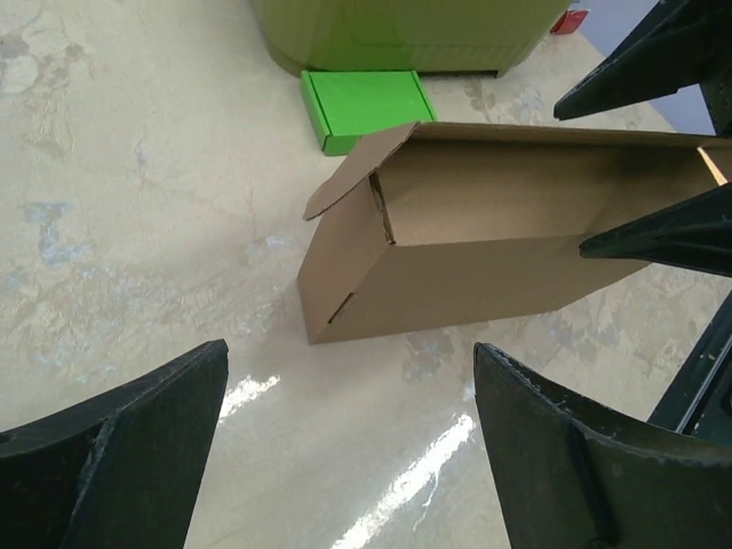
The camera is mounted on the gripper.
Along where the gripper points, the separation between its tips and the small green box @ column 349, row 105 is 13.3 inches.
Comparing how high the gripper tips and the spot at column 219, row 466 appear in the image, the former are higher.
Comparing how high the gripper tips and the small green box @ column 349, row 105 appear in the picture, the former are lower.
